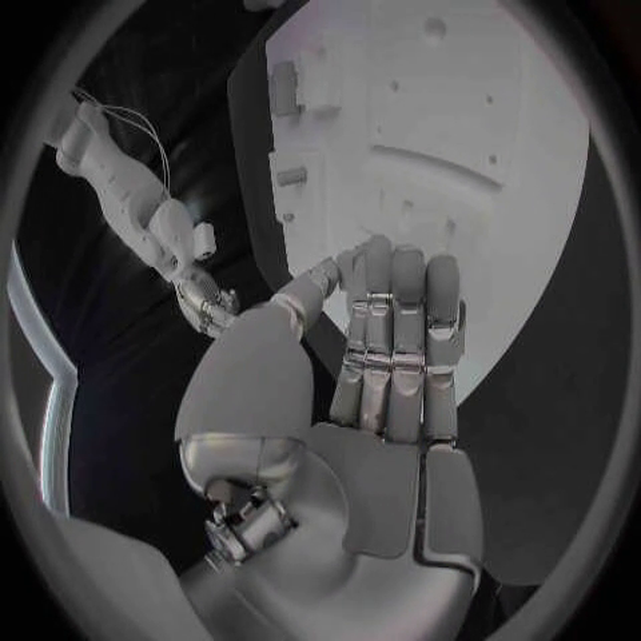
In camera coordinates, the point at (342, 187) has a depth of 17.3 centimetres.
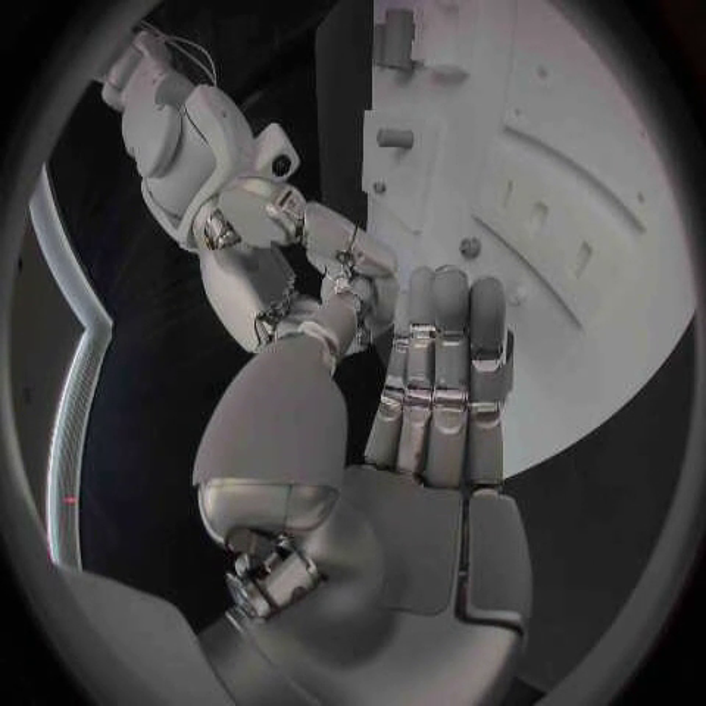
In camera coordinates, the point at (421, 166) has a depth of 15.6 centimetres.
